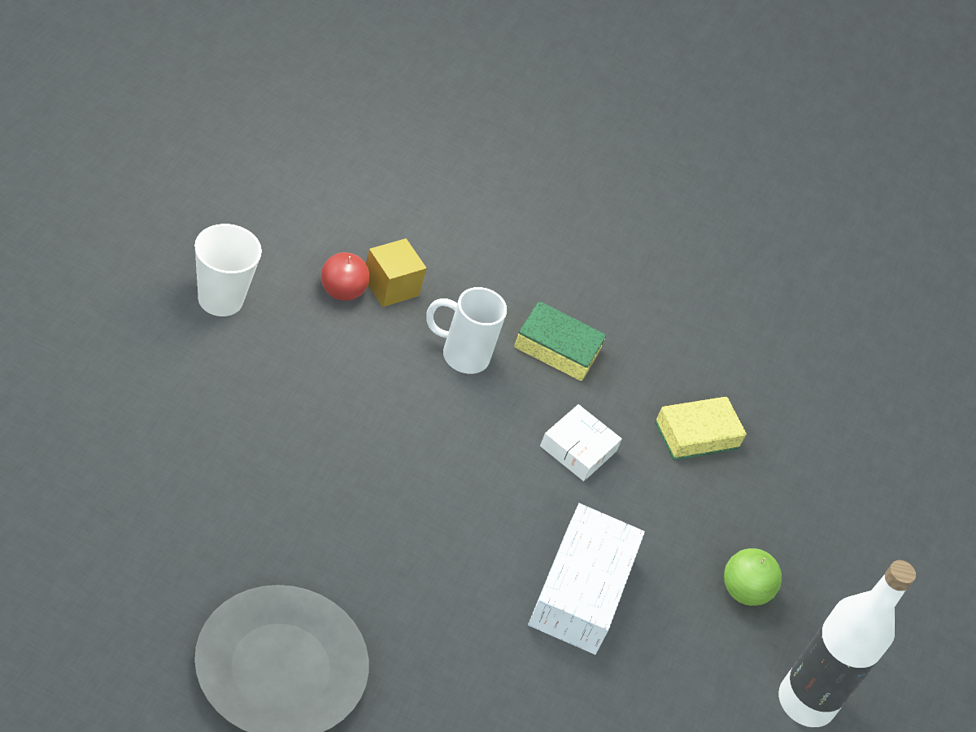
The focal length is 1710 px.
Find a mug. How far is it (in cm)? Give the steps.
Pixel: (470, 328)
Opposite edges: (460, 296), (485, 368)
Size in the image = sqrt((485 - 460)^2 + (368 - 296)^2) = 76 px
Real size ≈ 10.7 cm
Distance = focal length * real size / size in the image = 1710 * 10.7 / 76 = 240.8 cm
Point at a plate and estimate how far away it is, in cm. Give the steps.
Pixel: (281, 660)
Opposite edges: (195, 658), (368, 658)
Size in the image = 368 - 195 = 173 px
Real size ≈ 20.1 cm
Distance = focal length * real size / size in the image = 1710 * 20.1 / 173 = 198.7 cm
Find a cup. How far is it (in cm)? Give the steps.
Pixel: (225, 267)
Opposite edges: (228, 224), (228, 315)
Size in the image = 315 - 224 = 91 px
Real size ≈ 12.2 cm
Distance = focal length * real size / size in the image = 1710 * 12.2 / 91 = 229.3 cm
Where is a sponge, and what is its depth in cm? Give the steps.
Pixel: (559, 341)
Opposite edges: (525, 323), (594, 358)
Size in the image = sqrt((594 - 525)^2 + (358 - 323)^2) = 77 px
Real size ≈ 10.9 cm
Distance = focal length * real size / size in the image = 1710 * 10.9 / 77 = 242.1 cm
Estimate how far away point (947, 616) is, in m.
2.271
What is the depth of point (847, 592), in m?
2.260
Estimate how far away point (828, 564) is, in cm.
228.2
